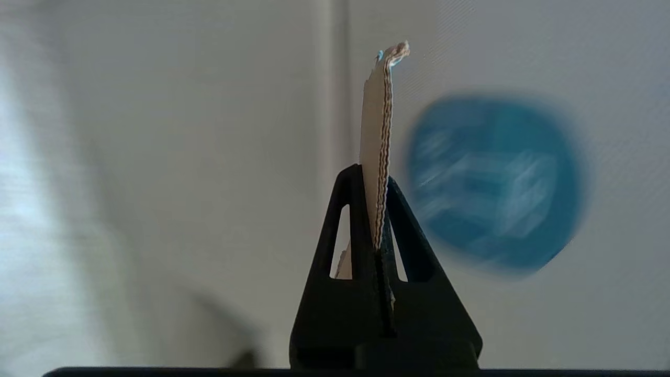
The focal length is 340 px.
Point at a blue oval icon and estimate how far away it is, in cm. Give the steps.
Pixel: (494, 183)
Edges: (408, 149), (579, 210)
Apparent size = √((579 − 408)² + (210 − 149)²) = 182 px
Actual size ≈ 9.2 cm
Distance = focal length × actual size ÷ apparent size = 340 × 9.2 ÷ 182 = 17.2 cm
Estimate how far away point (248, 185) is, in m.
0.32
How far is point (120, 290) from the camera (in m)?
0.69
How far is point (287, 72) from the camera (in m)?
0.23
